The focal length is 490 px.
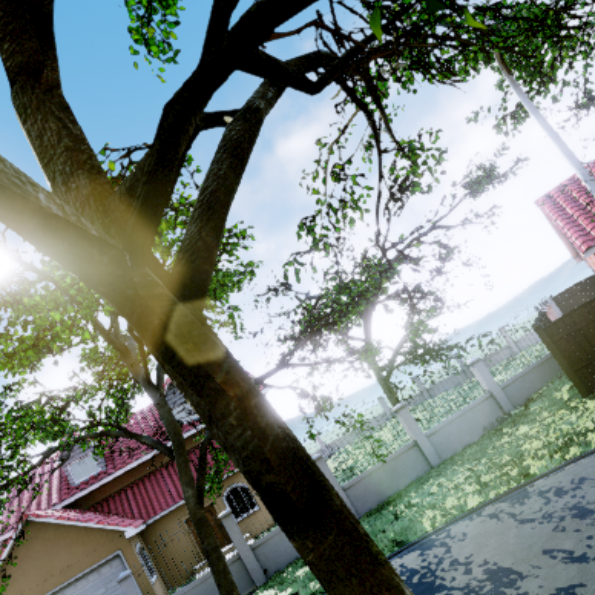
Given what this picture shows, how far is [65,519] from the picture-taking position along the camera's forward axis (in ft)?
58.1

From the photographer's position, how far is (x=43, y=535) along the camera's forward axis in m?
17.6

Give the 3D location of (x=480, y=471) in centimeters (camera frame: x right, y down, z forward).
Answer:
(508, 496, 1382)

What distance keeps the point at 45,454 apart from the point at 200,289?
15731 mm

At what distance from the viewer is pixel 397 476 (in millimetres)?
17197

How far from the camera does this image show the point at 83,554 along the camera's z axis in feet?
57.9

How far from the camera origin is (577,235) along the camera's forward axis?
20451 millimetres

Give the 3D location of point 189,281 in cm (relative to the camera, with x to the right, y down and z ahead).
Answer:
(-73, -9, 325)

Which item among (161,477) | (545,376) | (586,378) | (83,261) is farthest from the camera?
(161,477)

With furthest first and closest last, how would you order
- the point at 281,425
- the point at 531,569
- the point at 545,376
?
the point at 545,376
the point at 531,569
the point at 281,425

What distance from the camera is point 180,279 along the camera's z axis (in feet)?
10.7

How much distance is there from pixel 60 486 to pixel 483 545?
74.4 ft

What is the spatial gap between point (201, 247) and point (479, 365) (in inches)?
704

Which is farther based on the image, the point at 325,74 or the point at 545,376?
the point at 545,376

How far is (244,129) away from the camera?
13.6 ft

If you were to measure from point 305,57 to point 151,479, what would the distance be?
77.5 ft

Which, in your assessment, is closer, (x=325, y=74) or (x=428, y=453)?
(x=325, y=74)

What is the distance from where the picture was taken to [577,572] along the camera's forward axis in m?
6.91

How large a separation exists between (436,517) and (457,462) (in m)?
4.50

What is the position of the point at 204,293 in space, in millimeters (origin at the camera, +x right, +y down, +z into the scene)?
(-655, -12, 3362)

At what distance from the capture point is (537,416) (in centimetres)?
1657

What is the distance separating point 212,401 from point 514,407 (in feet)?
62.2

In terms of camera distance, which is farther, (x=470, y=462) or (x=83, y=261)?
(x=470, y=462)
